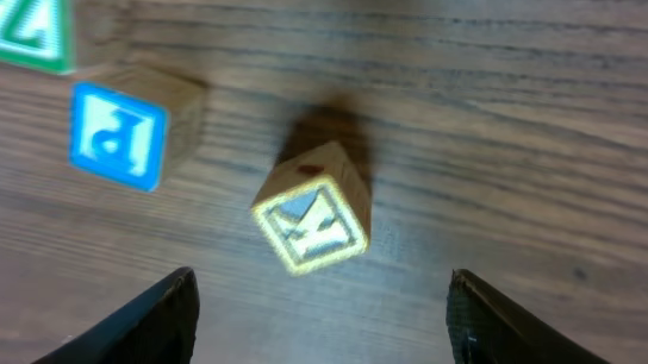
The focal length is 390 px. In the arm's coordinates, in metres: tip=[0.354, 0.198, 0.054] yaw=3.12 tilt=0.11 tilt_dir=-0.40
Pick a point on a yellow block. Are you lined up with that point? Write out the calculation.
Yellow block: pixel (313, 215)
Going straight down, the gripper lands at: (330, 226)
Gap right in the picture ≈ -0.005 m
Gap up in the picture ≈ 0.003 m
Picture right, in the arm's axes = (cos(yaw), sin(yaw)) = (cos(3.12), sin(3.12)) = (-1.000, 0.022)
Picture up, in the arm's axes = (-sin(yaw), cos(yaw)) = (-0.022, -1.000)
Move = gap right · picture right + gap up · picture up = -0.005 · (-1.000, 0.022) + 0.003 · (-0.022, -1.000) = (0.005, -0.003) m
Target = tip + move = (0.354, 0.198) + (0.005, -0.003) = (0.359, 0.195) m
Length of the move = √(0.005² + (-0.003)²) = 0.006 m
Lined up (within 0.02 m)? 0.006 < 0.02, so yes
